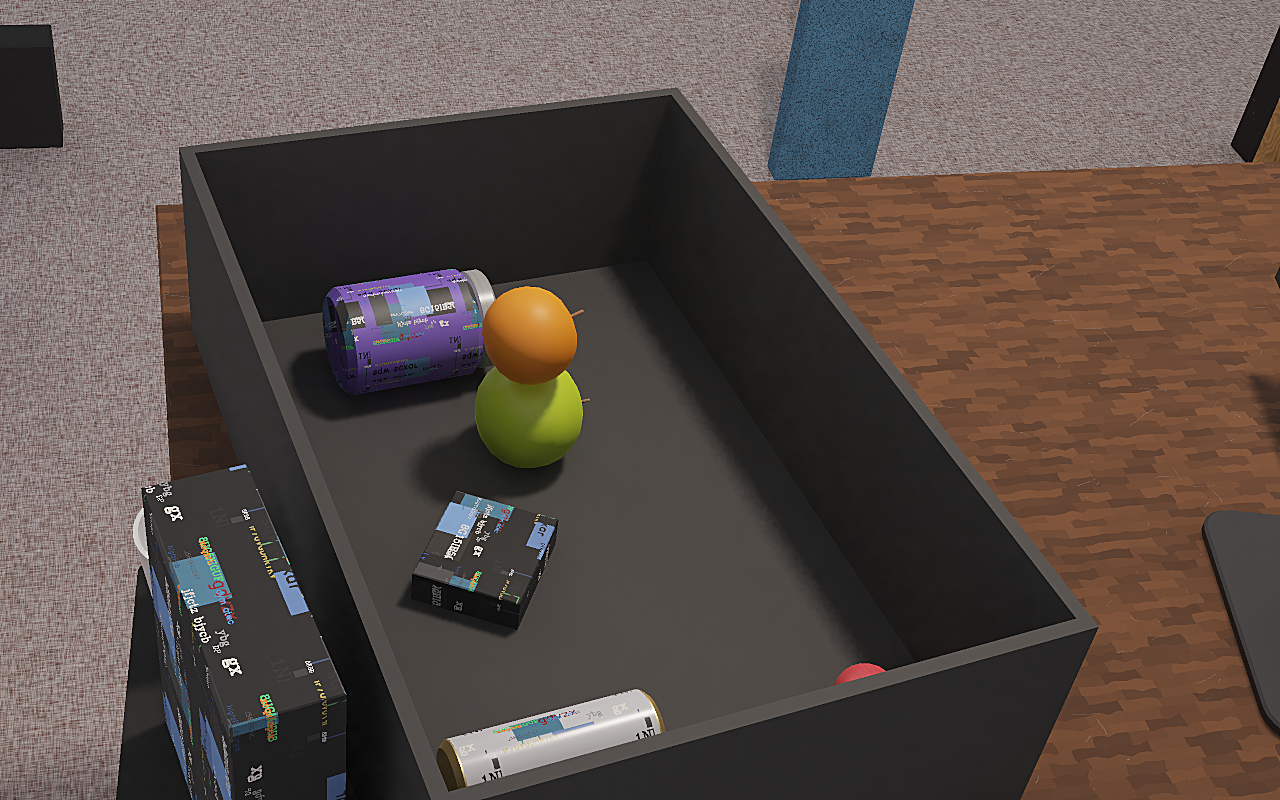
1. need distance the jar at pixel [406, 329] to the box at pixel [239, 648]
approx. 45 cm
2. At what distance from the camera does the spot at pixel [551, 147] appear?
approx. 134 cm
3. i need the depth for the spot at pixel [149, 610]
approx. 111 cm
4. How far from the camera would you say the jar at pixel [406, 329] is?
approx. 125 cm
5. Range to the box at pixel [239, 648]?
approx. 84 cm
6. how far away is the spot at pixel [149, 610] from the spot at pixel [827, 236]
approx. 71 cm
